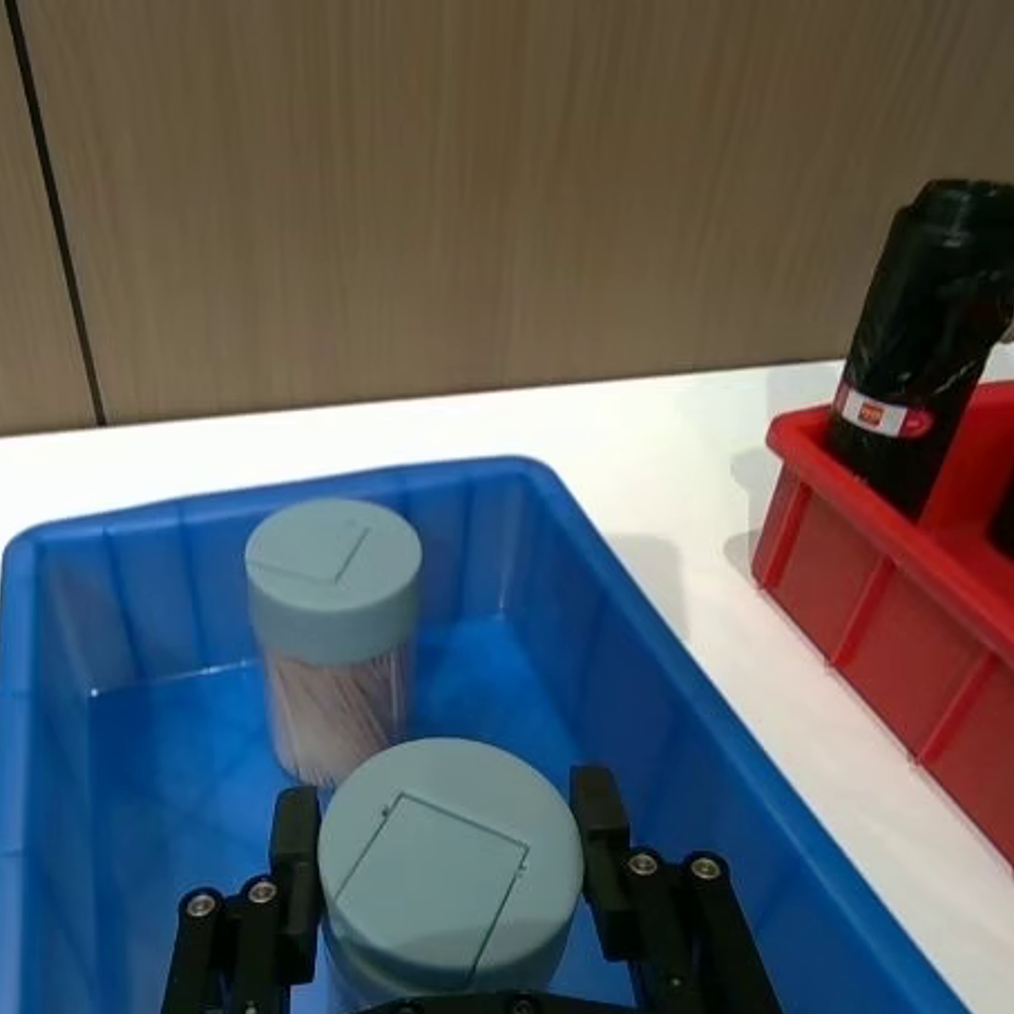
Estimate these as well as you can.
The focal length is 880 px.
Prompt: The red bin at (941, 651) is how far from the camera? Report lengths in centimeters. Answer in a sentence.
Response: In camera coordinates, the red bin at (941, 651) has a depth of 28.1 centimeters.

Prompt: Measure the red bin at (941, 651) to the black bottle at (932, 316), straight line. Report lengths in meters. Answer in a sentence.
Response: Measured point to point, the red bin at (941, 651) and the black bottle at (932, 316) are 0.106 meters apart.

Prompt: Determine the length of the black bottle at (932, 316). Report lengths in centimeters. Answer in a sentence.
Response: The maximum extent of the black bottle at (932, 316) is roughly 10.3 centimeters.

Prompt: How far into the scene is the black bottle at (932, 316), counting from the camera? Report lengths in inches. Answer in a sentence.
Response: The camera sees the black bottle at (932, 316) at a depth of 10.7 inches.

